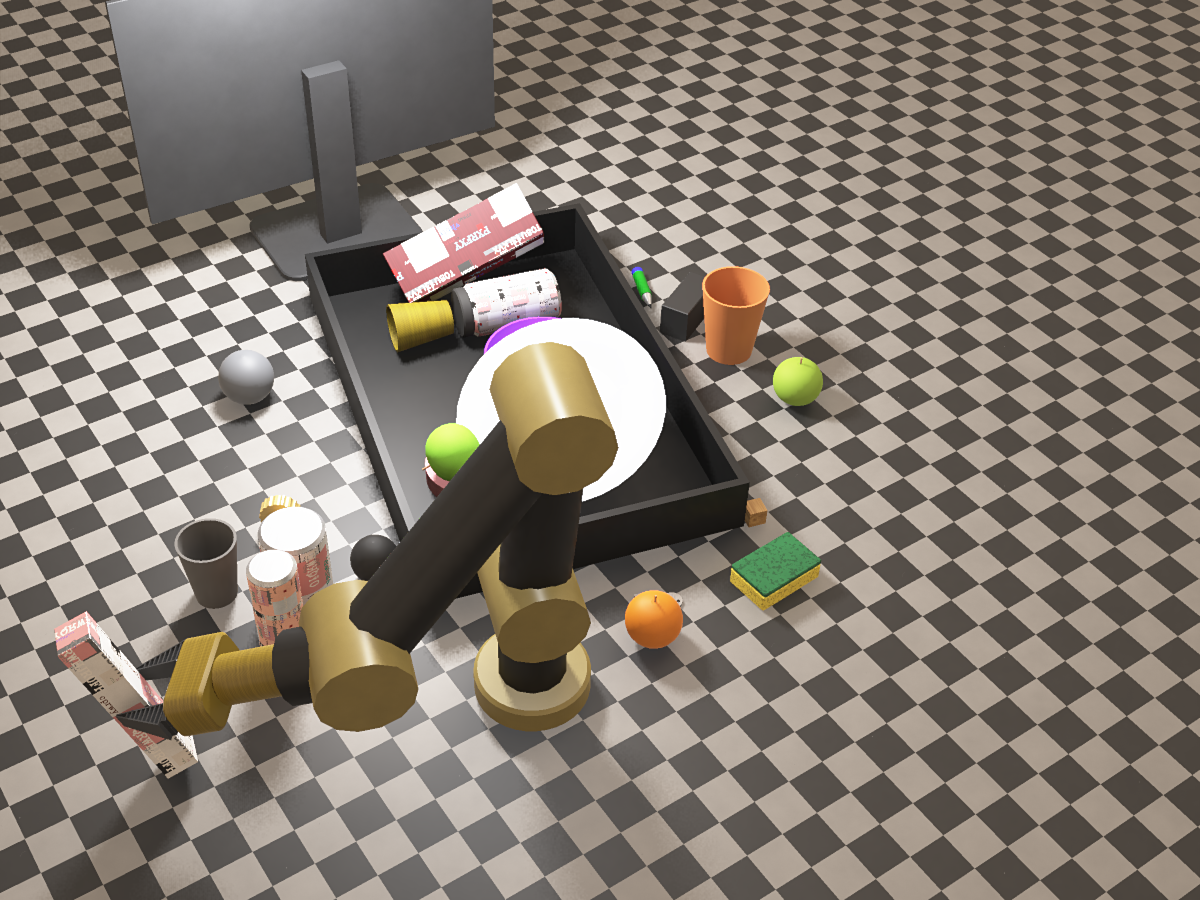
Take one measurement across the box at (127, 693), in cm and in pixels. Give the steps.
Actual span ≈ 4.6 cm
Opposite edges: (107, 711), (144, 679)
Span in the image = √((144 − 107)² + (711 − 679)²) = 49 px
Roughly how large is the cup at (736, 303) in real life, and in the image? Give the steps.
Actual span ≈ 12.9 cm
Opposite edges: (734, 266), (740, 362)
Span in the image = √((740 − 734)² + (362 − 266)²) = 96 px
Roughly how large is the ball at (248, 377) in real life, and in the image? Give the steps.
Actual span ≈ 6.8 cm
Opposite edges: (218, 377), (273, 377)
Span in the image = 273 − 218 = 55 px
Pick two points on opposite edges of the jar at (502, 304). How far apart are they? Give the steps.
Actual span ≈ 14.6 cm
Opposite edges: (453, 314), (559, 293)
Span in the image = √((559 − 453)² + (314 − 293)²) = 108 px
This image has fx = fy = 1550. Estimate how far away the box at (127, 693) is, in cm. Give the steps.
Distance from the camera = focal length × actual span / span in the image = 1550 × 4.6 / 49 = 145.5 cm
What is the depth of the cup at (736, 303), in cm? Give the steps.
Distance from the camera = focal length × actual span / span in the image = 1550 × 12.9 / 96 = 208.3 cm
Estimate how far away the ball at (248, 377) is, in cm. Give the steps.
Distance from the camera = focal length × actual span / span in the image = 1550 × 6.8 / 55 = 191.6 cm
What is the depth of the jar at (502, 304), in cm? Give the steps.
Distance from the camera = focal length × actual span / span in the image = 1550 × 14.6 / 108 = 209.5 cm
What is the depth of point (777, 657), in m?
1.735
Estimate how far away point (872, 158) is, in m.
2.476
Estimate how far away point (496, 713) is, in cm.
164.5
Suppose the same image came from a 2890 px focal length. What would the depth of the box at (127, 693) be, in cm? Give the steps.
Distance from the camera = focal length × actual span / span in the image = 2890 × 4.6 / 49 = 271.3 cm
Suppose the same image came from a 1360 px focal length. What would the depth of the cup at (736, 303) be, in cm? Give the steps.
Distance from the camera = focal length × actual span / span in the image = 1360 × 12.9 / 96 = 182.8 cm
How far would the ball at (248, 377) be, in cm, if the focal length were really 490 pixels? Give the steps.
Distance from the camera = focal length × actual span / span in the image = 490 × 6.8 / 55 = 60.6 cm
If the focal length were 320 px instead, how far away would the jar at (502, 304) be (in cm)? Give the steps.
Distance from the camera = focal length × actual span / span in the image = 320 × 14.6 / 108 = 43.3 cm
